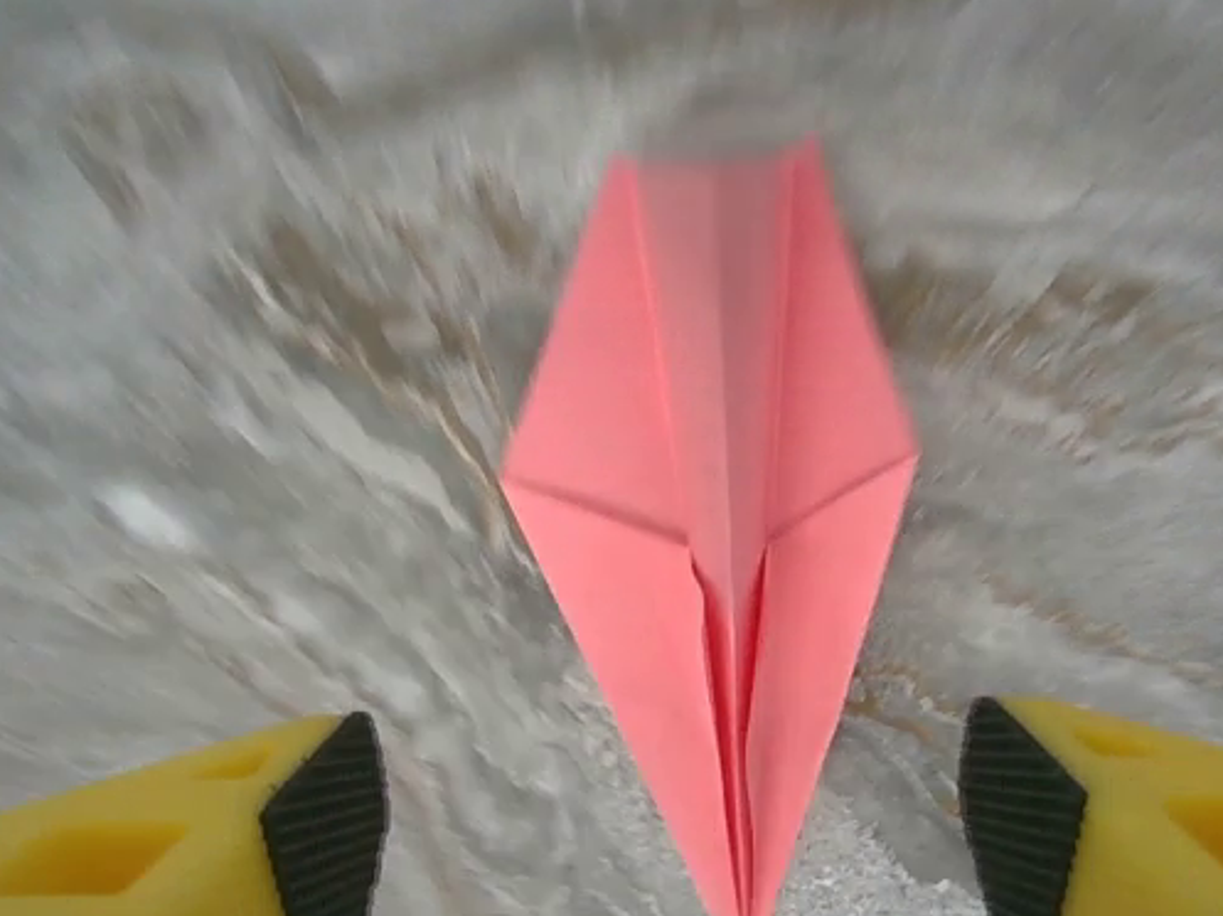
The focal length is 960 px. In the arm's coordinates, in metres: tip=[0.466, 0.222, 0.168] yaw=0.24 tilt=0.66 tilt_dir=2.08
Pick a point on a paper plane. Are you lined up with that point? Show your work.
Paper plane: at (719, 510)
Spot straight below the gripper: (788, 644)
Offset right in the picture ≈ -0.015 m
Offset up in the picture ≈ 0.031 m
Picture right, in the arm's axes = (cos(yaw), sin(yaw)) = (cos(0.24), sin(0.24)) = (0.971, 0.238)
Picture up, in the arm's axes = (-sin(yaw), cos(yaw)) = (-0.238, 0.971)
Move = offset right × picture right + offset up × picture up = -0.015 × (0.971, 0.238) + 0.031 × (-0.238, 0.971) = (-0.022, 0.027) m
New position = tip + move = (0.466, 0.222) + (-0.022, 0.027) = (0.444, 0.249) m
Distance to move = √((-0.022)² + 0.027²) = 0.035 m
Lined up (within 0.02 m)? 0.035 ≥ 0.02, so no
